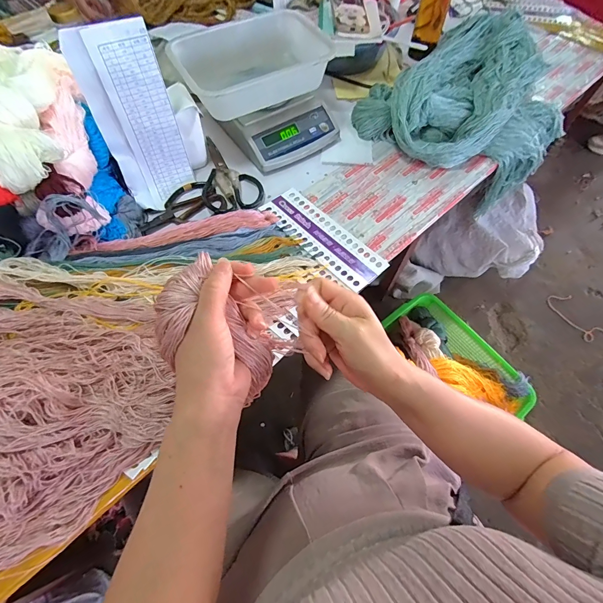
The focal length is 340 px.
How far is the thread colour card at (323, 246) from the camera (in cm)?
59.2
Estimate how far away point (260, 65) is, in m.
0.620
